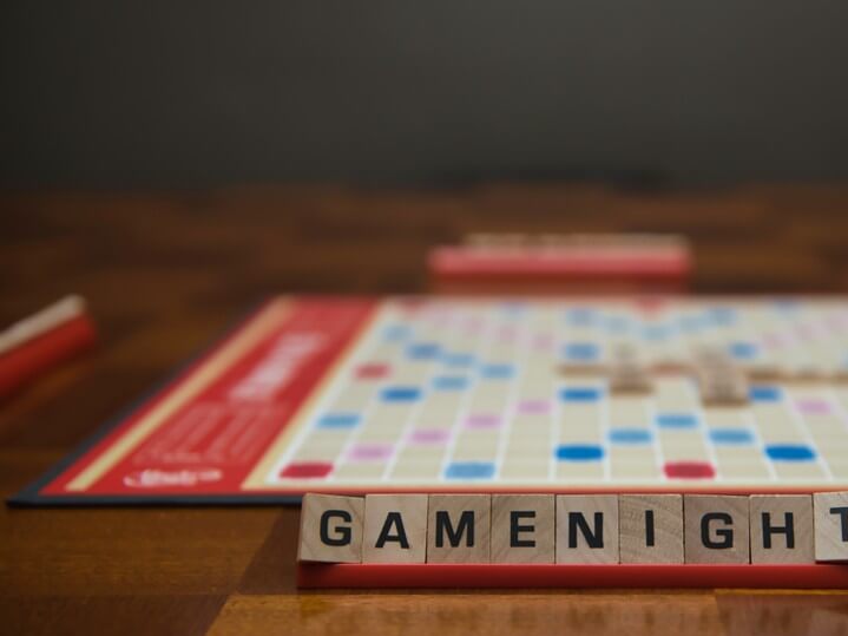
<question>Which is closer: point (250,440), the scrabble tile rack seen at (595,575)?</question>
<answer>The scrabble tile rack seen at (595,575)</answer>
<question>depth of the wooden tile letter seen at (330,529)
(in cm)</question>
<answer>About 46.0 centimetres</answer>
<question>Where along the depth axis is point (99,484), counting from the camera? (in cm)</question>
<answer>About 52.0 centimetres</answer>
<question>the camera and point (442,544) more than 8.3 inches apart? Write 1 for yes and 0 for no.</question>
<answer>1</answer>
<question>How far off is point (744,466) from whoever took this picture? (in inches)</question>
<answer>About 20.8 inches</answer>
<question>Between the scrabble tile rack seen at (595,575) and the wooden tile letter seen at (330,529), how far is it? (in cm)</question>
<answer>About 7.9 centimetres</answer>
